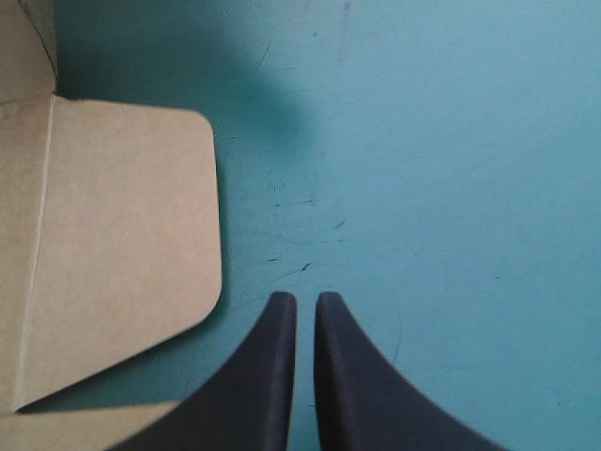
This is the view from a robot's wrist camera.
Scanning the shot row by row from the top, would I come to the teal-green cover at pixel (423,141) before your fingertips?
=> Yes
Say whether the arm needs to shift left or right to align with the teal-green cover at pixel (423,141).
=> Right
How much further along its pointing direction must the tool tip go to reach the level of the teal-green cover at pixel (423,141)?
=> About 17.3 cm
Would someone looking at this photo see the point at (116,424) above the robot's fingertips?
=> No
